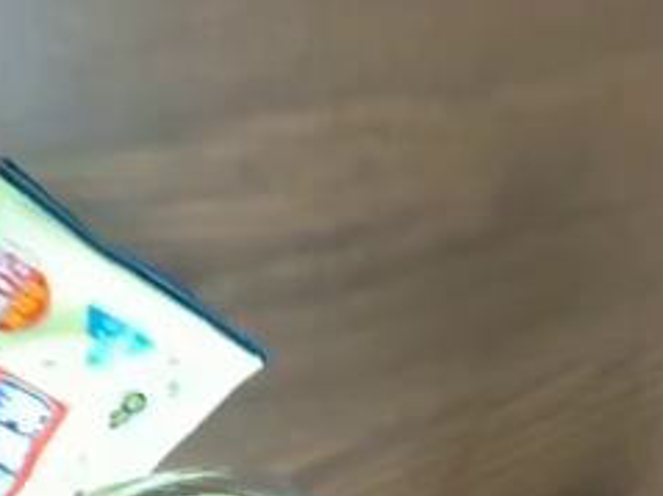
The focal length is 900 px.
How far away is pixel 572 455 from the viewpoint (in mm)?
535

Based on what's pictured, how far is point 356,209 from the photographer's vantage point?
0.455 meters

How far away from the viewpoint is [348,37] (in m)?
0.446

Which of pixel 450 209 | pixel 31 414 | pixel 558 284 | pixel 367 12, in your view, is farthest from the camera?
pixel 558 284

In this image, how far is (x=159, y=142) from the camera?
1.326 ft

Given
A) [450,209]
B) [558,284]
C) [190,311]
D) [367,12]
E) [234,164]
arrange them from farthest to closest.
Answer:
[558,284], [450,209], [367,12], [234,164], [190,311]

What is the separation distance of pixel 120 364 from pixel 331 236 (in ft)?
0.449

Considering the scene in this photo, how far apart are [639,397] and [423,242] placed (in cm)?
18.2

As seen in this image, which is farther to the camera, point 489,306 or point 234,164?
point 489,306

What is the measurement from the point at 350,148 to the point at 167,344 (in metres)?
0.146

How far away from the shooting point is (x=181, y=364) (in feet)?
1.201

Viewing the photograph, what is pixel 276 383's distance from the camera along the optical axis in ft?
1.446

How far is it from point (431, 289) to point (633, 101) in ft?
0.535

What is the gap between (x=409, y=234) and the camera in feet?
1.545

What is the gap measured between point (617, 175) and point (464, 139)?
0.105 metres

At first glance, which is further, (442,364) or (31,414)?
(442,364)

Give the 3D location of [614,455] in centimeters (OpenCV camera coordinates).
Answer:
(16.5, 12.4, 55.1)

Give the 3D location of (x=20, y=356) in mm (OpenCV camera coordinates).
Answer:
(-121, 42, 338)

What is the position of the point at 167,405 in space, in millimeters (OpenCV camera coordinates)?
(-69, 66, 370)

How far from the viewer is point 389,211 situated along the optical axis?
1.524 feet

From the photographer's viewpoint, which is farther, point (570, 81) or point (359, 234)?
point (570, 81)

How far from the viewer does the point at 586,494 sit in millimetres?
543

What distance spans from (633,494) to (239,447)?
0.865 ft
